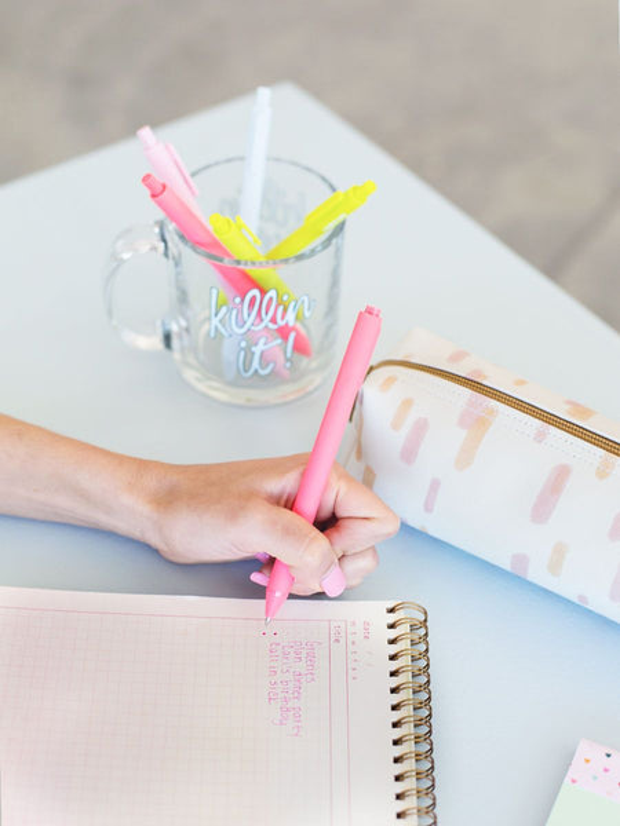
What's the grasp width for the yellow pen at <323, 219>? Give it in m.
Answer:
0.011 m
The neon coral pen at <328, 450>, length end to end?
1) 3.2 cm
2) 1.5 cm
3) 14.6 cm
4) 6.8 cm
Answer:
3
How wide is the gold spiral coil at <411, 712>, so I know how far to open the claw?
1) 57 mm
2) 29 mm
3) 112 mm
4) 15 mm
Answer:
4
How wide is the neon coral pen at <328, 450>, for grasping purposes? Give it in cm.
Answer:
1.0 cm
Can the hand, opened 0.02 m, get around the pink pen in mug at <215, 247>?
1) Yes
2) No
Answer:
1
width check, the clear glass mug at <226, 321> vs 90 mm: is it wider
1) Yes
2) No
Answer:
1
